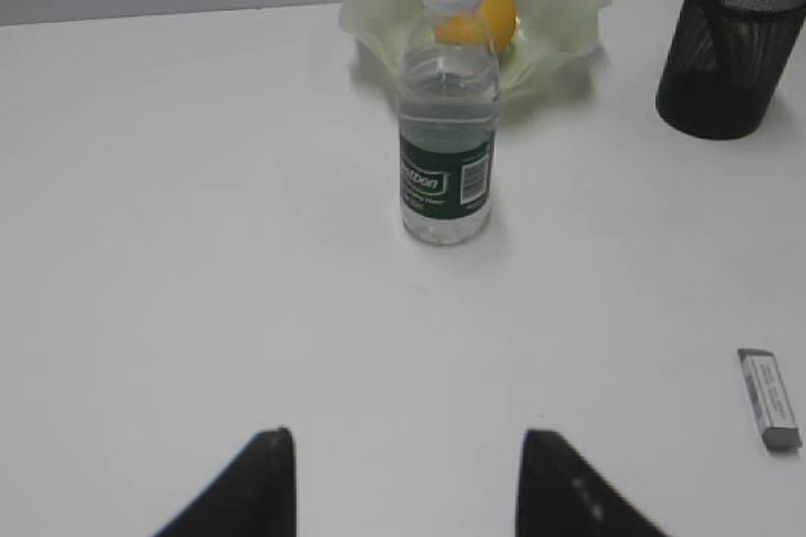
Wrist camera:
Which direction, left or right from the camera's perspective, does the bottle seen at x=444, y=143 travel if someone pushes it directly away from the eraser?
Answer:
left
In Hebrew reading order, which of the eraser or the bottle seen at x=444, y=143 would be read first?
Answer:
the eraser
